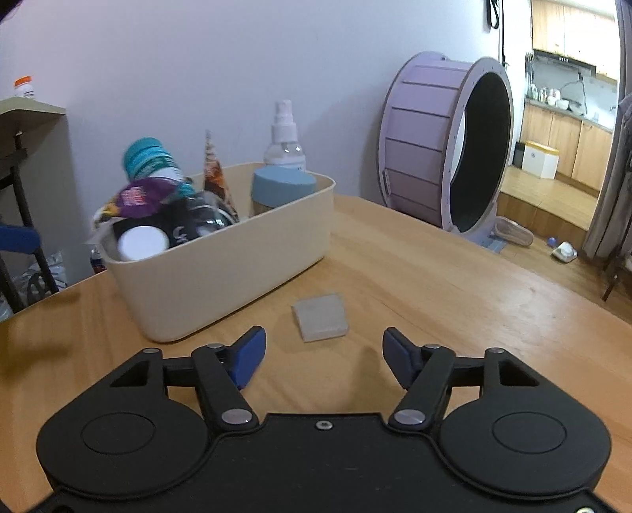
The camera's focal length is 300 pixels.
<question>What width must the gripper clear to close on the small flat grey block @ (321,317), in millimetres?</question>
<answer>Just about 36 mm.</answer>
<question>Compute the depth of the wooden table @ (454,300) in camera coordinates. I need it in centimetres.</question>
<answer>I'd say 22.5 cm.</answer>
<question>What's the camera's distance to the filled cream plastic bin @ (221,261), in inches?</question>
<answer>The camera is 6.9 in from the filled cream plastic bin @ (221,261).</answer>
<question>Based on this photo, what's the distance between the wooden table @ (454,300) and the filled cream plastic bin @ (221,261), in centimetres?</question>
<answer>The distance is about 18.1 cm.</answer>
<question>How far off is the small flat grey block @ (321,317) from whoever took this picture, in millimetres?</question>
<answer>It's 201 mm away.</answer>
